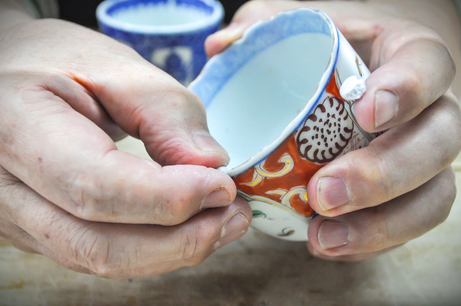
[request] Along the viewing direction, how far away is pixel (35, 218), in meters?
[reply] Somewhere near 0.200 meters.
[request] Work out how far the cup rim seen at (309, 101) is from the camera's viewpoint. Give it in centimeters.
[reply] The camera is 19.2 centimeters from the cup rim seen at (309, 101).
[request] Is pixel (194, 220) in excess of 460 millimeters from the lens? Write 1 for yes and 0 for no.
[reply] 0
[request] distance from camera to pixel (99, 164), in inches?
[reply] Approximately 7.3 inches.
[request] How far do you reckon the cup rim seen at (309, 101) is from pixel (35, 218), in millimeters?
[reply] They're about 97 millimeters apart.
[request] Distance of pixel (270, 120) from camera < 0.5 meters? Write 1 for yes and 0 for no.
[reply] 1
